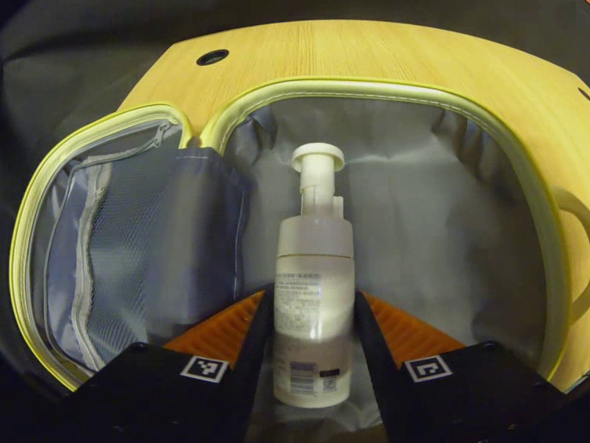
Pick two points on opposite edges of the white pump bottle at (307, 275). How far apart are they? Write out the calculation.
Real span ≈ 4.3 cm
Endpoints: (275, 275), (355, 275)
Span in pixels = 355 - 275 = 80 px
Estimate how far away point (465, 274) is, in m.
0.151
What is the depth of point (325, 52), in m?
0.324
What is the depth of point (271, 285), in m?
0.151
